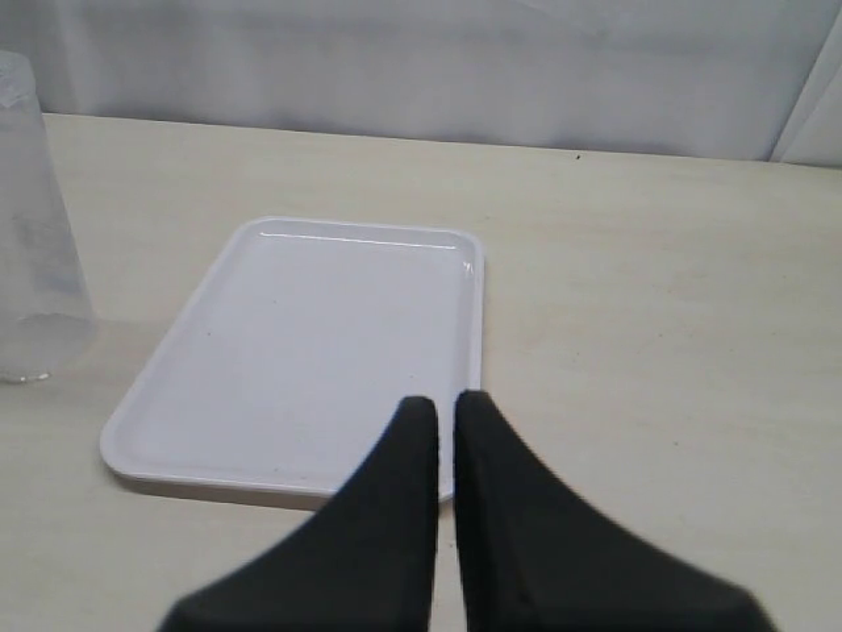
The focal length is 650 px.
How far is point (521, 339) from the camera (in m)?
0.441
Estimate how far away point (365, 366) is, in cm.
40.9
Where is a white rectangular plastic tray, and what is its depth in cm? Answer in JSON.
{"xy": [317, 323], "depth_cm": 44.2}
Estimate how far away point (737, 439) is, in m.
0.376
